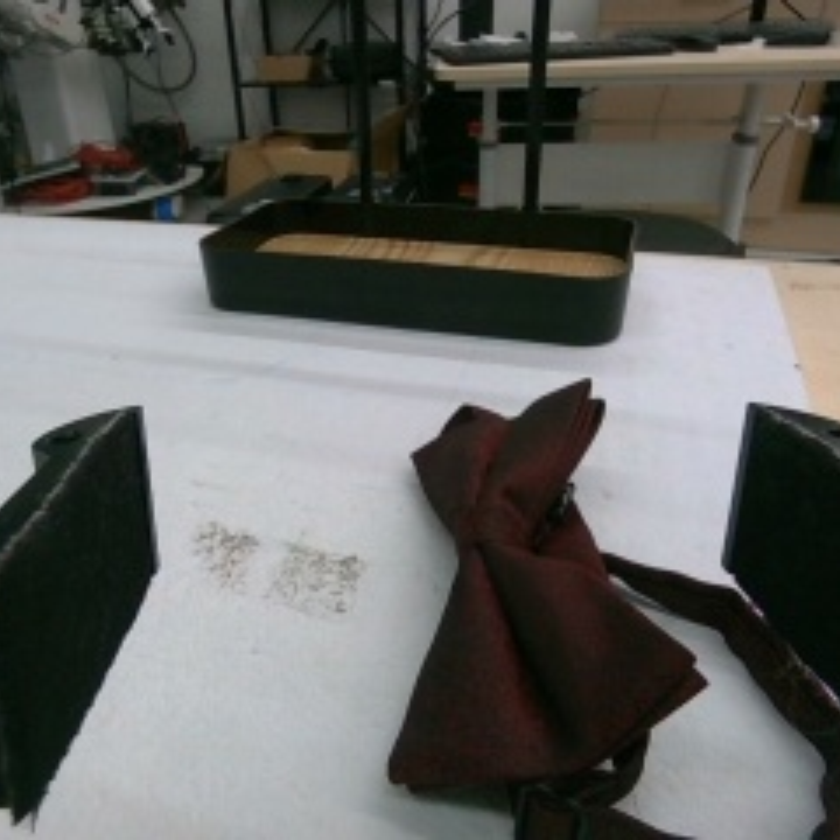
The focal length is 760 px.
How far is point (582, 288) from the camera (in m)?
0.31
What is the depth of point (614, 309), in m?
0.32
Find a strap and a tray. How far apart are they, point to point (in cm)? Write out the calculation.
Strap: pixel (565, 806), depth ≈ 13.0 cm
Tray: pixel (418, 267), depth ≈ 32.0 cm
Offset across the image ≈ 13.0 cm
Depth offset = 32.0 − 13.0 = 19.0 cm
Total distance = √(offset across the image² + depth offset²) = √(13.0² + 19.0²) = 23.0 cm
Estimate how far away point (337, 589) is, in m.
0.20
